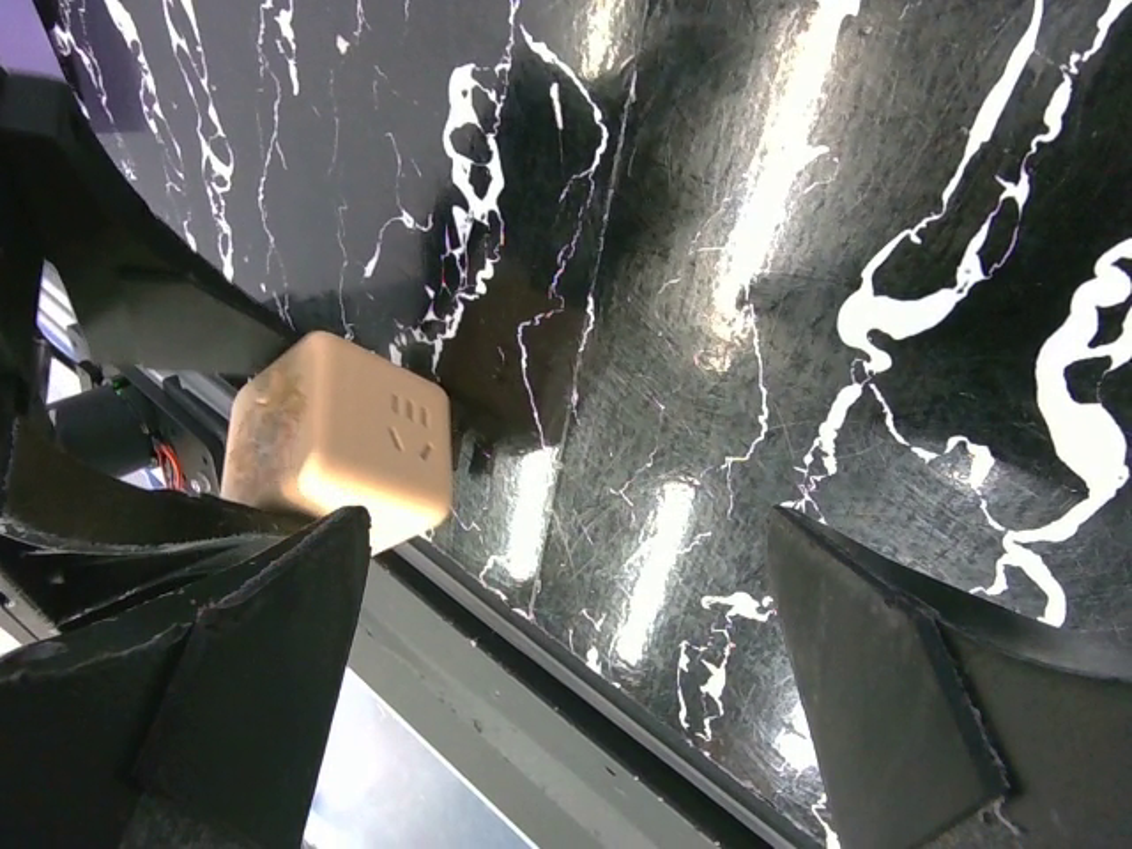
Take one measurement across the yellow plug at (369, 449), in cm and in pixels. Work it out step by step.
Actual size ~ 8.1 cm
Edges: (235, 400), (451, 479)
Size in the image = sqrt((451 - 235)**2 + (479 - 400)**2) = 230 px
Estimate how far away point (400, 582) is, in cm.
35.4
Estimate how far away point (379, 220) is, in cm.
24.9
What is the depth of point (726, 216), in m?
0.167
